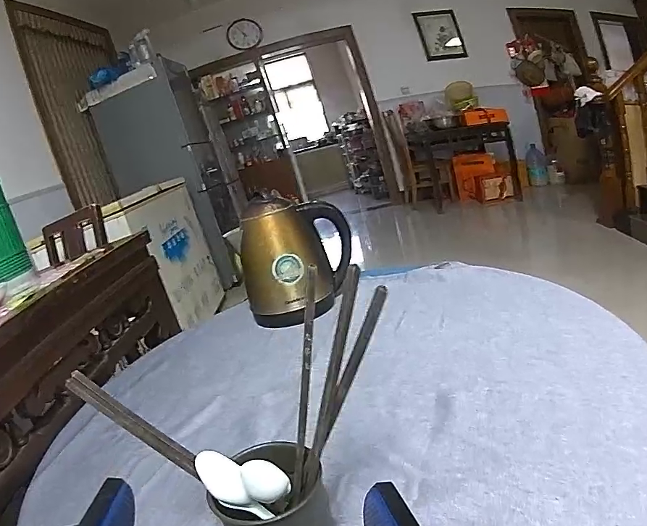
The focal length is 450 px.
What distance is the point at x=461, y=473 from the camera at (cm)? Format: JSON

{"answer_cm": 36}

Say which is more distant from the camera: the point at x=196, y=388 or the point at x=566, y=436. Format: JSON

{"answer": "point at x=196, y=388"}

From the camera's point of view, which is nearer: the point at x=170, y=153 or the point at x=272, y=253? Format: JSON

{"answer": "point at x=272, y=253"}

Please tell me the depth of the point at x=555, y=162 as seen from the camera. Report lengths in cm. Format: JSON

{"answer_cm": 428}

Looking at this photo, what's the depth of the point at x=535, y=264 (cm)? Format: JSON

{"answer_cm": 239}

